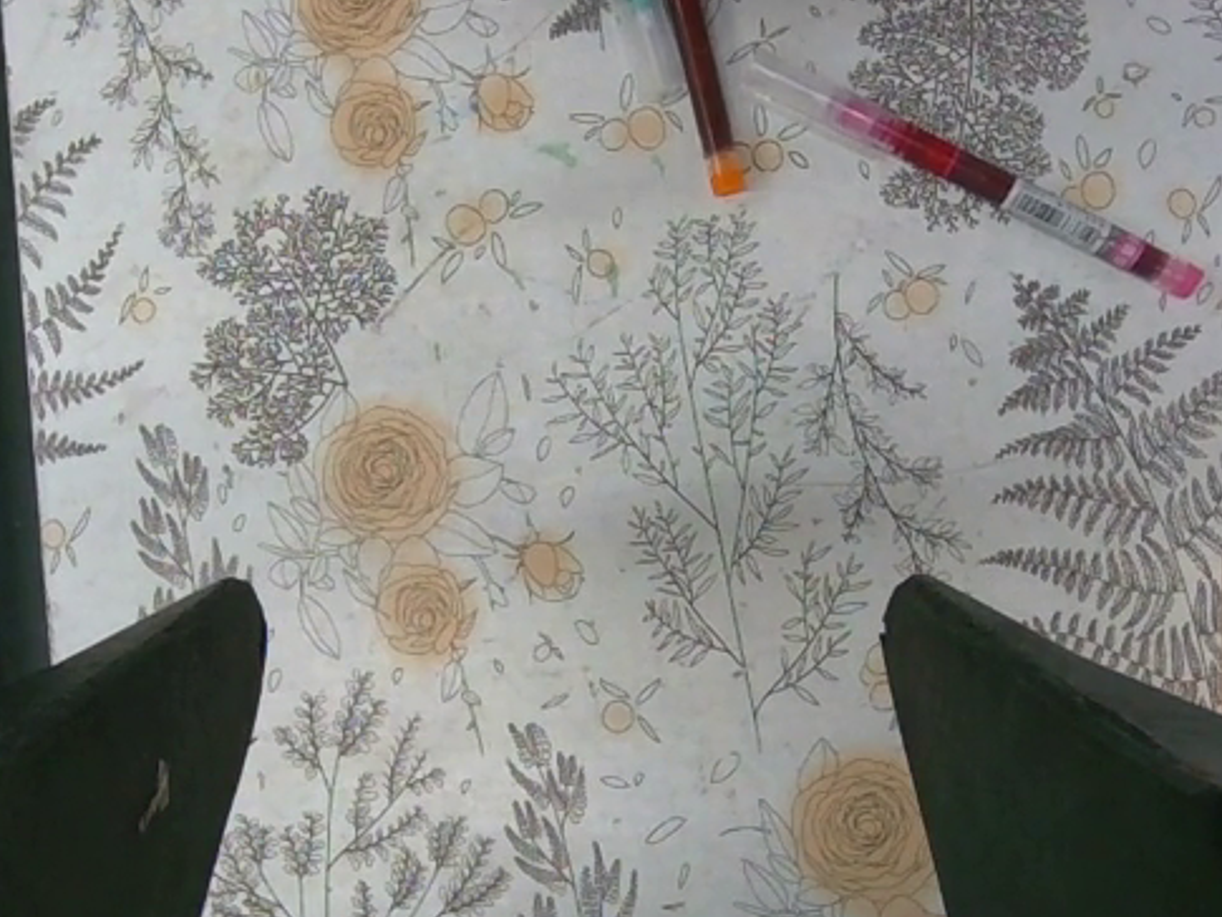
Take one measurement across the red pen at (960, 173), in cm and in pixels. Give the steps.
True size ≈ 14.1 cm
Endpoints: (750, 68), (1196, 291)
Apparent size = √((1196 − 750)² + (291 − 68)²) = 499 px
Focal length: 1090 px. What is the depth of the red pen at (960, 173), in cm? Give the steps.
Distance from the camera = focal length × true size / apparent size = 1090 × 14.1 / 499 = 30.8 cm
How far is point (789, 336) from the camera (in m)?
0.318
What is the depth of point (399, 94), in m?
0.331
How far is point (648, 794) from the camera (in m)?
0.312
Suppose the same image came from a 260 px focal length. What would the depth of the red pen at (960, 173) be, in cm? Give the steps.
Distance from the camera = focal length × true size / apparent size = 260 × 14.1 / 499 = 7.3 cm
